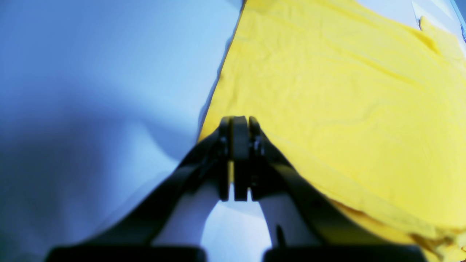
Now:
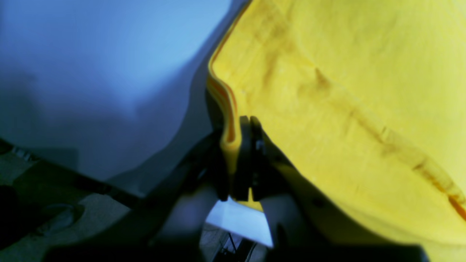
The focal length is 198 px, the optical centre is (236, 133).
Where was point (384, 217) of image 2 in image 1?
out of view
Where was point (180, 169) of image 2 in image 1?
on the gripper
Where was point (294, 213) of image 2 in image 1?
on the gripper
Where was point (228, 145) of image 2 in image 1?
moved
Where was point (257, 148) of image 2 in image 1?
on the gripper
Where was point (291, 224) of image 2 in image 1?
on the gripper
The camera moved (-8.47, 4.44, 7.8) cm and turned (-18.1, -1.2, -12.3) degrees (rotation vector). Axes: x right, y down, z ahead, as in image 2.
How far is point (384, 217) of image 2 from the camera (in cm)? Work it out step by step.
Match in image 1: out of view, so can't triangulate
Depth by eye ~ 15.3 cm
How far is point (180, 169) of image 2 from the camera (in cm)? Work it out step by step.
Match in image 1: it moves with the camera, so can't triangulate
Depth by eye ~ 7.6 cm
